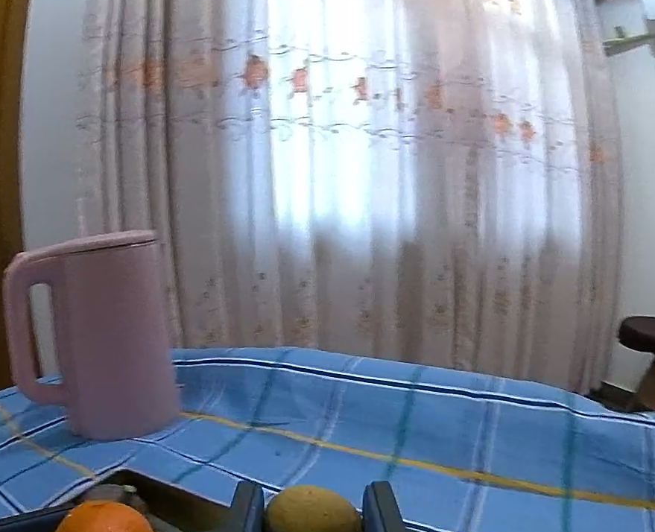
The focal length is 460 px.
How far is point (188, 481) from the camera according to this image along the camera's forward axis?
0.340 m

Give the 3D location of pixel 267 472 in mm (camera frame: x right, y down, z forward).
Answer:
(-53, 177, 366)

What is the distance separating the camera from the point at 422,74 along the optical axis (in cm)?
140.1

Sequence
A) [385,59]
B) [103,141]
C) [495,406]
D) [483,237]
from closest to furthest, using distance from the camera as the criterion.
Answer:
[495,406]
[103,141]
[385,59]
[483,237]

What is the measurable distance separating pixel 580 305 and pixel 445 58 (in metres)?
1.331

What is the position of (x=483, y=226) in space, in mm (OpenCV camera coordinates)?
(553, -161, 1581)

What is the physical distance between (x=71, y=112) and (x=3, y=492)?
88.1cm

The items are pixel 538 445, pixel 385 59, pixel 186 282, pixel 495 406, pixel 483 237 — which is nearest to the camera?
pixel 538 445

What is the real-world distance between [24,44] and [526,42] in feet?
5.972

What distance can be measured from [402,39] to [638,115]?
1535mm

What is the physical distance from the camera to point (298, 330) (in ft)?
4.164

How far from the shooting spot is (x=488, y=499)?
12.13 inches

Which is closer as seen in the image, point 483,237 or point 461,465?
point 461,465

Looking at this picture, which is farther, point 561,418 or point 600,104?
point 600,104

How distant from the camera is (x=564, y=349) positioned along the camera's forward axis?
6.233ft

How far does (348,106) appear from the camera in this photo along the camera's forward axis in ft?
4.278

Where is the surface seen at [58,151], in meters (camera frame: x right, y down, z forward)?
(-0.613, -0.304, 0.924)

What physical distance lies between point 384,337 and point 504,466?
109.7 cm

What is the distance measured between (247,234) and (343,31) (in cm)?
72.5

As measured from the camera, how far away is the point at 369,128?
1350 millimetres

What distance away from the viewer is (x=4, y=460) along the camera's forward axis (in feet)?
1.166

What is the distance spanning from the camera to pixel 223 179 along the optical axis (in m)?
1.122

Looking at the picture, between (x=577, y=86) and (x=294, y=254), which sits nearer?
(x=294, y=254)
